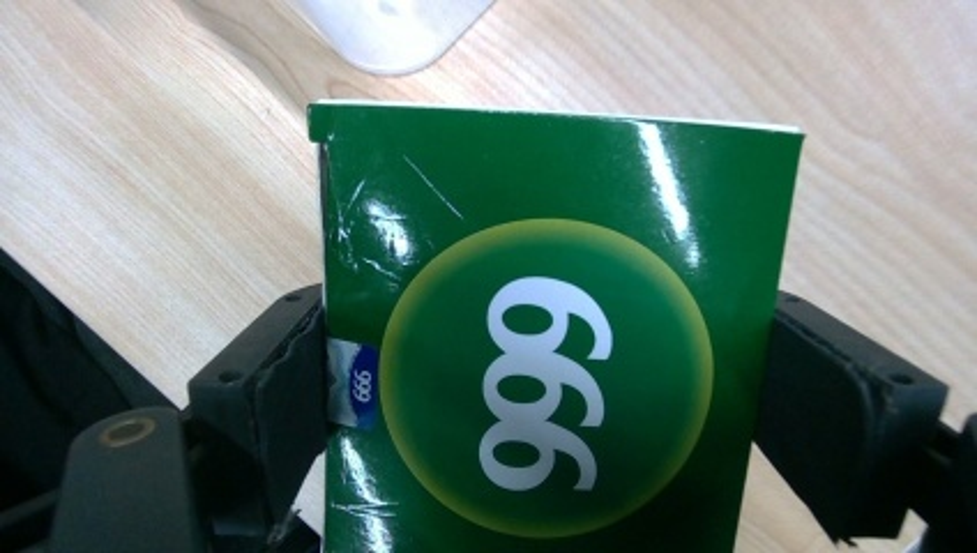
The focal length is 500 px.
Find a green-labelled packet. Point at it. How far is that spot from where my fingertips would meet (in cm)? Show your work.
Where the fingertips would meet: at (527, 305), depth ≈ 11.2 cm
Green-labelled packet: at (554, 243), depth ≈ 7.8 cm
Ahead = object depth − fingertip depth = 7.8 − 11.2 = -3.4 cm
Right of the fingertips ≈ 0.2 cm
Down from the fingertips ≈ -1.2 cm
Total distance = √(ahead² + right² + down²) = √((-3.4)² + 0.2² + (-1.2)²) = 3.6 cm
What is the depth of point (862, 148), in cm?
19.6
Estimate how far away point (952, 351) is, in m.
0.200
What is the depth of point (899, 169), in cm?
19.7
